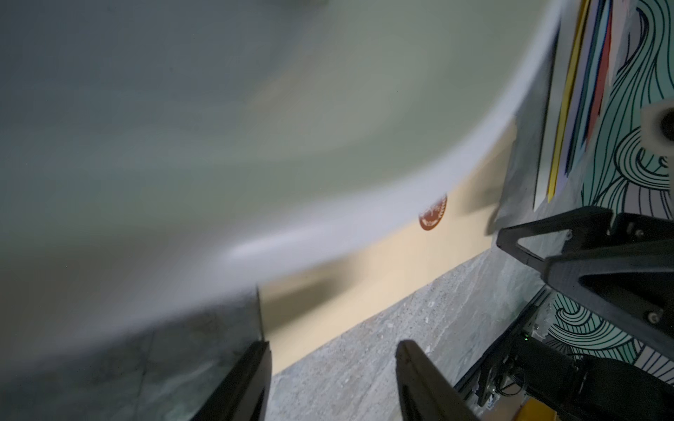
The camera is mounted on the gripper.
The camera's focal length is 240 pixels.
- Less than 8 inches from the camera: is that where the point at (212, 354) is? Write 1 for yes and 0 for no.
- 1
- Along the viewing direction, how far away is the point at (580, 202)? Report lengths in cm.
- 47.5 centimeters
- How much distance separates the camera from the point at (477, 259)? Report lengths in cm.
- 21.7 centimeters
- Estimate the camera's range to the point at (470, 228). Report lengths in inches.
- 7.5 inches
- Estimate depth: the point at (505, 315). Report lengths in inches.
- 12.8 inches
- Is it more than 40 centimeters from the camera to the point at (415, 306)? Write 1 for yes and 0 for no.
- 0
